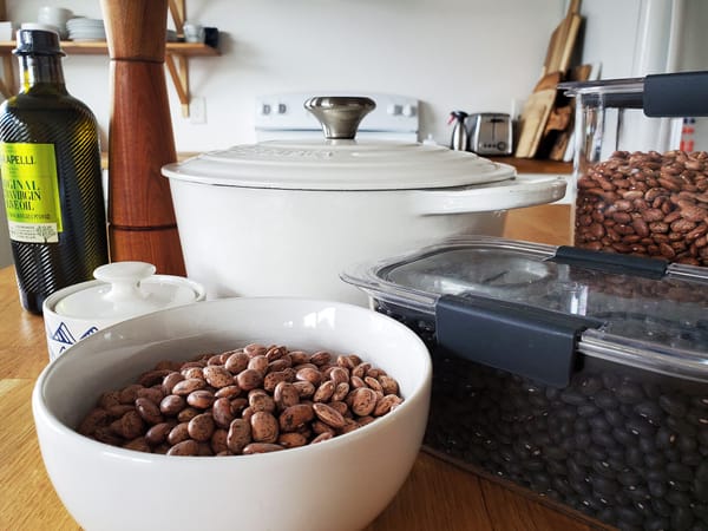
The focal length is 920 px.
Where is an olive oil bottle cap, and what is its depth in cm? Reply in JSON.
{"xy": [38, 43], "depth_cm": 72.9}
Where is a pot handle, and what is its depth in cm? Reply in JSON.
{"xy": [490, 196], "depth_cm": 62.7}
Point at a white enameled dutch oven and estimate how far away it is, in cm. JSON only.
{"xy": [332, 207], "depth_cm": 63.5}
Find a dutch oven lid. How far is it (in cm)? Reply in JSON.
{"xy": [339, 161], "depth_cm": 66.3}
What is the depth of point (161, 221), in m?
0.807
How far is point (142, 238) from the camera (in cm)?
80.5
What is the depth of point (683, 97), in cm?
63.2
